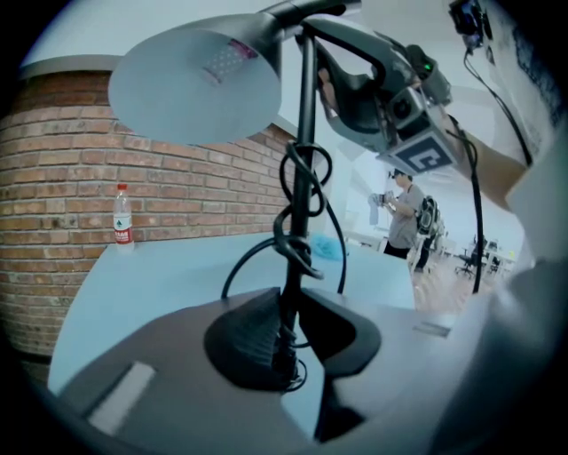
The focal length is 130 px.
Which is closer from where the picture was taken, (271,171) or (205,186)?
(205,186)

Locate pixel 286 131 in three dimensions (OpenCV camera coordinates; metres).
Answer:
(0.012, -0.642, 0.803)

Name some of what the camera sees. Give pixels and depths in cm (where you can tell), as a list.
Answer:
- grey disc (196, 83)
- thin stem (300, 195): 9.8 cm

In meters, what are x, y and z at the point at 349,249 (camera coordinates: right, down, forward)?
(0.387, 0.144, 0.748)

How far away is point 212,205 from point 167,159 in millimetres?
289

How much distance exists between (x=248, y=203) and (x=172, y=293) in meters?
0.588

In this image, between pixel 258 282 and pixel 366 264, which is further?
pixel 366 264

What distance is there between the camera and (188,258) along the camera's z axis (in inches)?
15.43

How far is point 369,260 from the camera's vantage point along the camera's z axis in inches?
23.50

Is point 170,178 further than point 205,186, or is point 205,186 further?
point 205,186

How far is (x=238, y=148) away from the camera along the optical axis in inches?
24.42

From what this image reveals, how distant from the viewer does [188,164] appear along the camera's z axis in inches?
18.81

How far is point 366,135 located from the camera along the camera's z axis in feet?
0.338

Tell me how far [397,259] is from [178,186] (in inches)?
47.19

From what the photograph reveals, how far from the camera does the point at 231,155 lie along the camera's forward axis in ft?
1.981

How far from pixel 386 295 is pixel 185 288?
55.0 cm

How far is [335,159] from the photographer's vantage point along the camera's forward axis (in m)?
1.004

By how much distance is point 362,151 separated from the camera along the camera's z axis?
1102 mm
